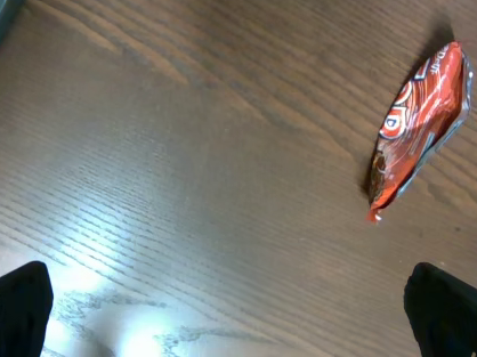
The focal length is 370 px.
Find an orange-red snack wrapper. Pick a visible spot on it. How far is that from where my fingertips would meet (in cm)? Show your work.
Where the fingertips would meet: pixel (223, 283), depth ≈ 9.5 cm
Orange-red snack wrapper: pixel (428, 111), depth ≈ 31.4 cm
Forward = object depth - fingertip depth = 31.4 - 9.5 = 21.9 cm
Right of the fingertips ≈ 17.2 cm
Down from the fingertips ≈ -6.9 cm
Distance = √(forward² + right² + down²) = √(21.9² + 17.2² + (-6.9)²) = 28.7 cm
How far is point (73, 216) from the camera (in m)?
0.310
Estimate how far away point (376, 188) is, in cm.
32.3
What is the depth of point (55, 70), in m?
0.298
